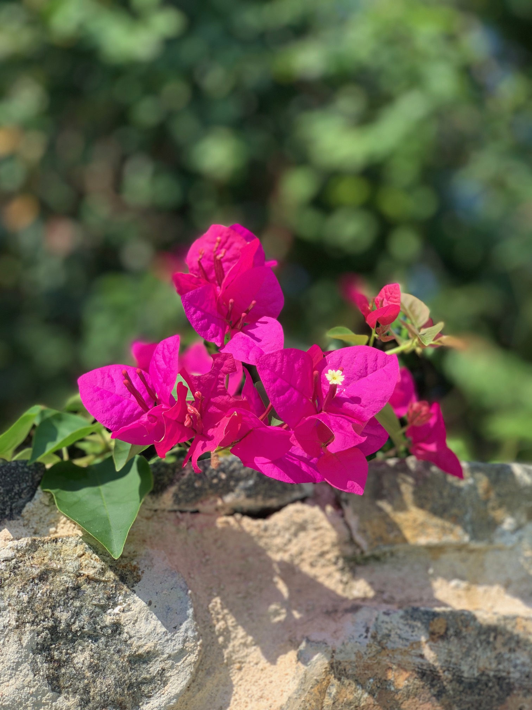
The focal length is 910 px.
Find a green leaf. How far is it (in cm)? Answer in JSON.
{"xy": [101, 497], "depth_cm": 35.3}
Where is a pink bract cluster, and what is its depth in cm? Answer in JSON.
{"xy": [291, 380], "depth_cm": 31.6}
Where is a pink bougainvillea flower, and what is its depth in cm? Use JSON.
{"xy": [331, 405], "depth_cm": 31.9}
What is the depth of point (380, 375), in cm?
32.2
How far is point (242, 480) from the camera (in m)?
0.397
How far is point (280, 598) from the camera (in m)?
0.383
